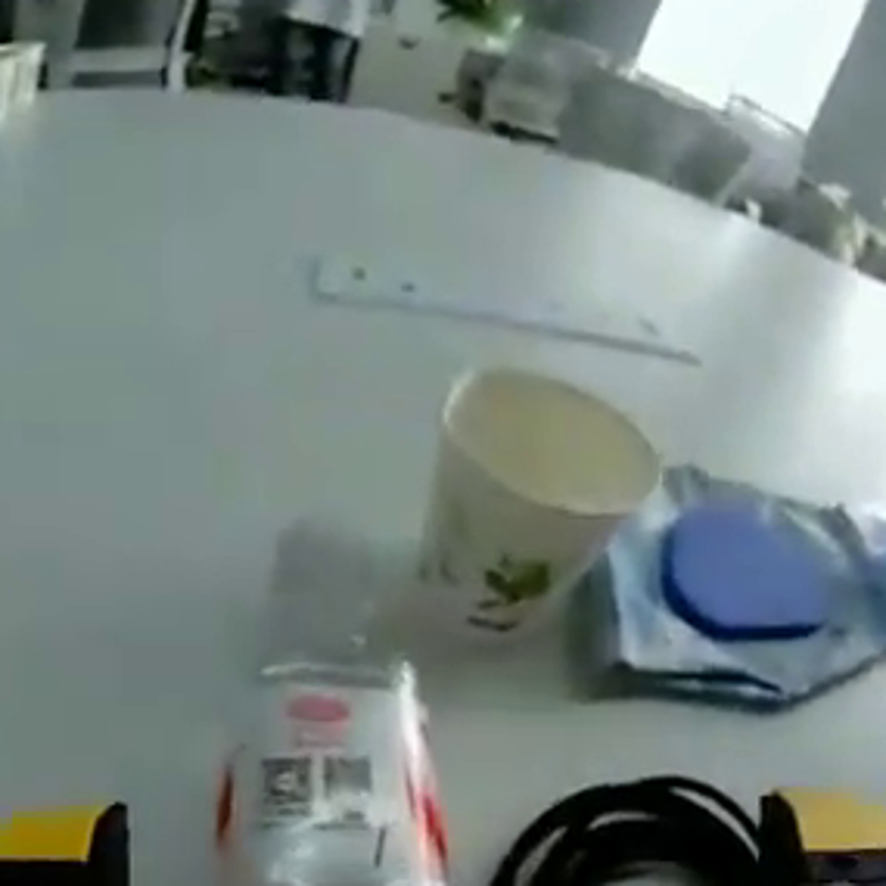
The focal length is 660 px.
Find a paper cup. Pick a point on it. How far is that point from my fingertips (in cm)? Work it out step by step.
Where the fingertips would meet: at (412, 782), depth ≈ 12.4 cm
Paper cup: at (542, 467), depth ≈ 22.9 cm
Forward = object depth - fingertip depth = 22.9 - 12.4 = 10.5 cm
Right of the fingertips ≈ 4.4 cm
Down from the fingertips ≈ -7.1 cm
Total distance = √(forward² + right² + down²) = √(10.5² + 4.4² + (-7.1)²) = 13.4 cm
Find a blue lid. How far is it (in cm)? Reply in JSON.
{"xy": [744, 576], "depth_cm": 28.4}
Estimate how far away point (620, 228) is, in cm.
66.1
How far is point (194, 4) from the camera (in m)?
1.625
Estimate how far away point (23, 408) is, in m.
0.257
